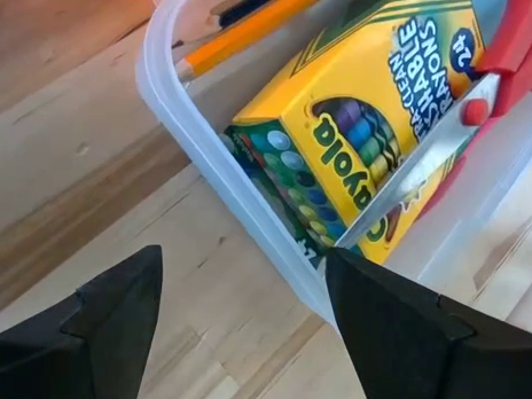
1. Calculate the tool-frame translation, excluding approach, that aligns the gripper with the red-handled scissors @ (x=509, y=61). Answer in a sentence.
It's 4.1 inches to the right and 2.3 inches up in the gripper's frame.
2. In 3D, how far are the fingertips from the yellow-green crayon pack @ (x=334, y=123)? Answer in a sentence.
Distance is 2.0 inches.
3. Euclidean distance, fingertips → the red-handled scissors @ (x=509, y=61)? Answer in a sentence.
I'd put it at 5.2 inches.
